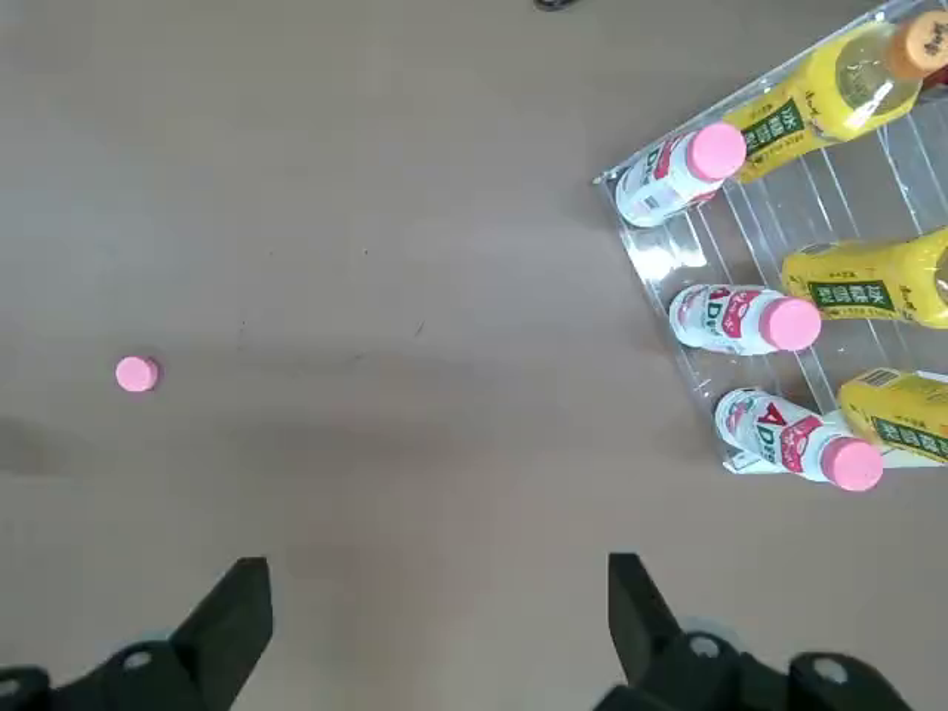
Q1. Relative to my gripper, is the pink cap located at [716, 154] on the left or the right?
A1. Right

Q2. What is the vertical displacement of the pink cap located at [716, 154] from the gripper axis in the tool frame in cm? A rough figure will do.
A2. Up 17 cm

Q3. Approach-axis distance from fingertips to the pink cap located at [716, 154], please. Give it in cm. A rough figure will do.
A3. 27 cm

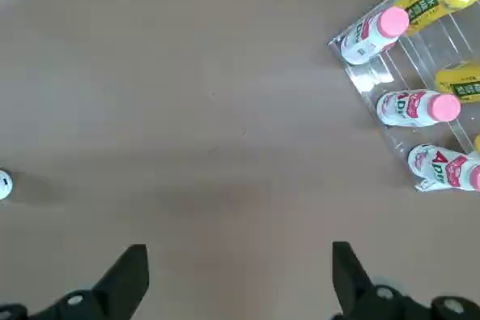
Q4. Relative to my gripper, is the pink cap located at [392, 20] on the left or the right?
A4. Right

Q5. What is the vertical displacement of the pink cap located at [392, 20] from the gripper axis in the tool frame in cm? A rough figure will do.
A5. Up 18 cm

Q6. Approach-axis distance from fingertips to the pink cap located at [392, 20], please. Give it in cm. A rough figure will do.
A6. 28 cm

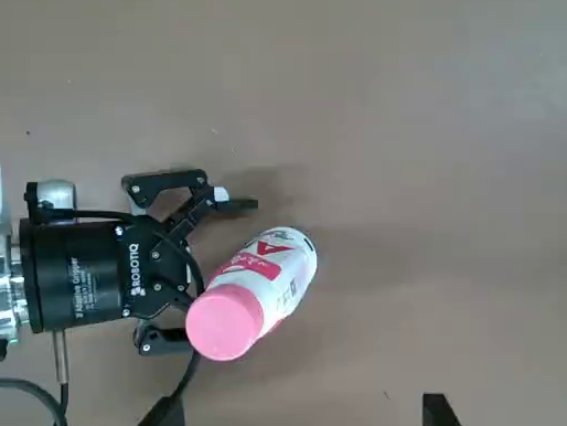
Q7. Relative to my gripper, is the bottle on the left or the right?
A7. Left

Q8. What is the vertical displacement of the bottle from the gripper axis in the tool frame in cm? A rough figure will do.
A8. Up 2 cm

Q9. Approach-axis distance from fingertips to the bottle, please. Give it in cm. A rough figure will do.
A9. 9 cm

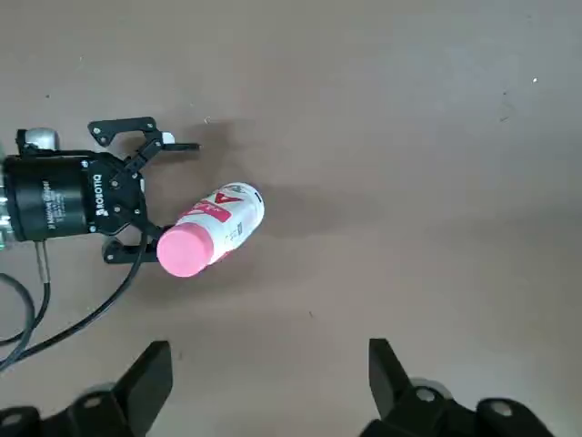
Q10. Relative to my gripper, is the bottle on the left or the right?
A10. Left

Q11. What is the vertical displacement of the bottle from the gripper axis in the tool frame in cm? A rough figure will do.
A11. Up 4 cm

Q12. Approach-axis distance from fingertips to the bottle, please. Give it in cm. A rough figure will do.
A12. 14 cm

